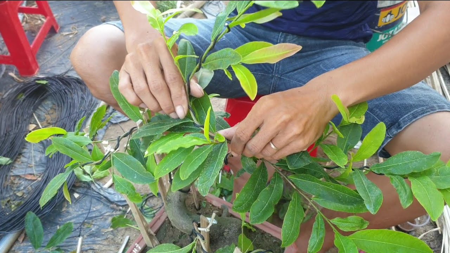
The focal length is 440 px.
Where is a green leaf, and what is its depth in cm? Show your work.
Location: (326, 189)
Opposite edges: (289, 177), (362, 201)
Size in pixels = √((362 - 289)² + (201 - 177)²) = 77 px
Physical size ≈ 9.6 cm
Distance from the camera = focal length × physical size / size in pixels = 440 × 9.6 / 77 = 54.9 cm
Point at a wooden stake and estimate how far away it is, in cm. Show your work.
Location: (143, 225)
Opposite edges: (125, 195), (154, 246)
Size in pixels = √((154 - 125)² + (246 - 195)²) = 59 px
Physical size ≈ 9.2 cm
Distance from the camera = focal length × physical size / size in pixels = 440 × 9.2 / 59 = 68.6 cm
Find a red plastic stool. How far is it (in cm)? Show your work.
Location: (243, 111)
Opposite edges: (226, 102), (316, 151)
Size in pixels = √((316 - 226)² + (151 - 102)²) = 102 px
Physical size ≈ 21.6 cm
Distance from the camera = focal length × physical size / size in pixels = 440 × 21.6 / 102 = 93.2 cm
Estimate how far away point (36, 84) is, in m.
1.26
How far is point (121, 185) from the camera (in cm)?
54.9
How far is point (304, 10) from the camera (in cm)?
79.5
